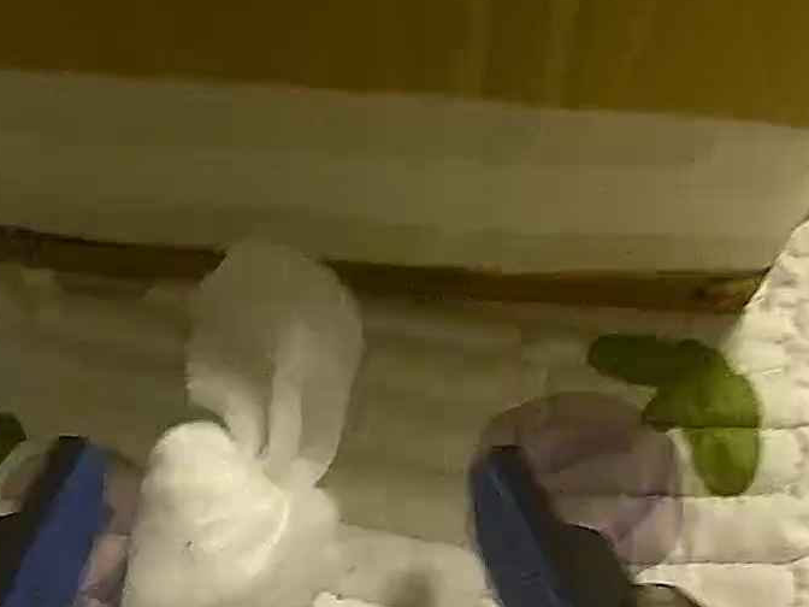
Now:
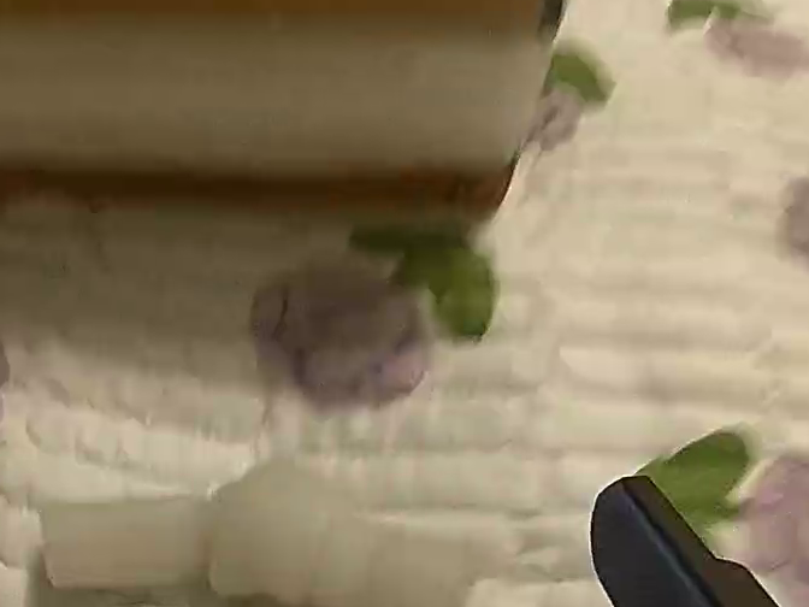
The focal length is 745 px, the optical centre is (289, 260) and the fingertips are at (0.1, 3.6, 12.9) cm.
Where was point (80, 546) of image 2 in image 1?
out of view
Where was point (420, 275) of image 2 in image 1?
[676, 412]
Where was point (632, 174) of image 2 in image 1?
out of view
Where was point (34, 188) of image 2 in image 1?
[177, 272]
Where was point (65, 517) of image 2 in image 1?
out of view
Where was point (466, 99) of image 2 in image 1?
[737, 186]
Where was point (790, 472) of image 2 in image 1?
out of view
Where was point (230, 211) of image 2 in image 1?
[435, 313]
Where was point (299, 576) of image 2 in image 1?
out of view
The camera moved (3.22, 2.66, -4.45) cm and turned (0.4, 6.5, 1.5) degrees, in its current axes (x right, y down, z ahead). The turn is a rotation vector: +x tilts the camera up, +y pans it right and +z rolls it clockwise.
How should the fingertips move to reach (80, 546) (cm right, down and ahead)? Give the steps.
Match in image 1: out of view, so can't triangulate
Depth ≈ 14.3 cm
Right of the camera ≈ -4.4 cm
Down from the camera ≈ 6.0 cm
From the fingertips = (right, down, depth) − fingertips = (-4.4, 6.0, 14.3) − (0.1, 3.6, 12.9) = (-4.5, 2.4, 1.4) cm
Would closing now pinch that exact spot? no
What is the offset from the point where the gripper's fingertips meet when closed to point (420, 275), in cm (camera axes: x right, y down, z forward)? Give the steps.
Match in image 1: (676, 412)
Lens distortion: too large to triangulate
Depth ≈ 19.6 cm
Right of the camera = (x − centre x) × depth ÷ focal length = (420 − 289) × 19.6 ÷ 745 = 3.4 cm
Down from the camera = (y − centre y) × depth ÷ focal length = (275 − 260) × 19.6 ÷ 745 = 0.4 cm
From the fingertips = (right, down, depth) − fingertips = (3.4, 0.4, 19.6) − (0.1, 3.6, 12.9) = (3.3, -3.2, 6.7) cm
Would closing now pinch that exact spot? no
